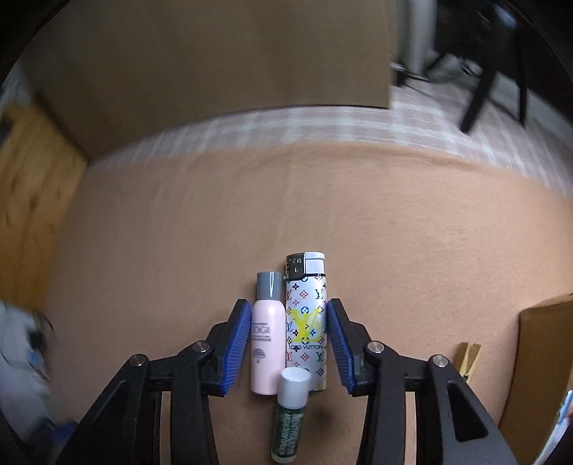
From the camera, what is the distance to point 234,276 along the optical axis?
0.504 feet

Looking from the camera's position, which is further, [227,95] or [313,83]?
[227,95]

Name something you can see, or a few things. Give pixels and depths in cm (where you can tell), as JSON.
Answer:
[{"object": "green tube", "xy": [288, 426], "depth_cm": 9.5}, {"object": "wooden clothespin", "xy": [467, 358]}, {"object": "pink bottle", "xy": [265, 336], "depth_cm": 11.4}, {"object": "patterned lighter", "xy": [306, 322], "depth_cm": 11.4}, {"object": "cardboard box", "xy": [537, 358]}, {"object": "tan cloth", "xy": [251, 215], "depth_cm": 16.6}]

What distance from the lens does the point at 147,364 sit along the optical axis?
0.061 metres

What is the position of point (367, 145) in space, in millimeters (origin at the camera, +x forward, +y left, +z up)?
(163, -67, 86)

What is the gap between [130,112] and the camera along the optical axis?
0.208 m

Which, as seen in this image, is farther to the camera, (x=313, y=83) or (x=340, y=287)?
(x=313, y=83)

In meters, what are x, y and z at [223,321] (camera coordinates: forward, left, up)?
(0.146, 0.045, -0.052)

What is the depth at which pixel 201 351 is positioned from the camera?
7.2cm

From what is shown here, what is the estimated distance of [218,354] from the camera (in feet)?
0.240

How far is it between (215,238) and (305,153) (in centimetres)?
10.1

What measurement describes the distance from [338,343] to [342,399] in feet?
0.194

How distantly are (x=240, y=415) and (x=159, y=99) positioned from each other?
1.102ft

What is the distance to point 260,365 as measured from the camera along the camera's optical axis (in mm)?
109

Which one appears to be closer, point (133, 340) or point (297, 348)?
point (297, 348)

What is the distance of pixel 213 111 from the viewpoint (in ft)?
0.689

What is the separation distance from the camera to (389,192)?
14.4 cm

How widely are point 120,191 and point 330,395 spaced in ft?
1.094
